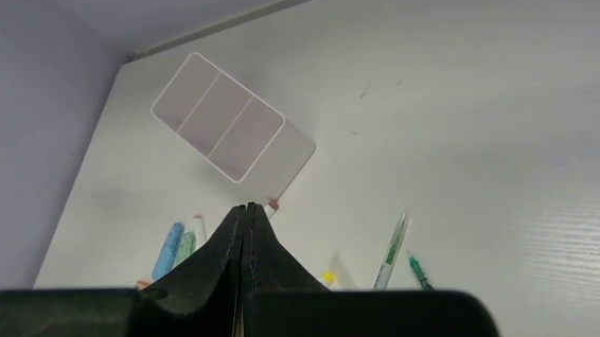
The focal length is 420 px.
<question>Need to know: does aligning with the green pen at (422,278) require a leftward move of the jaws? Return a boolean.</question>
<answer>False</answer>
<question>How far away from the viewer does the green pen at (422,278) sit in cm?</question>
<answer>37.4</answer>
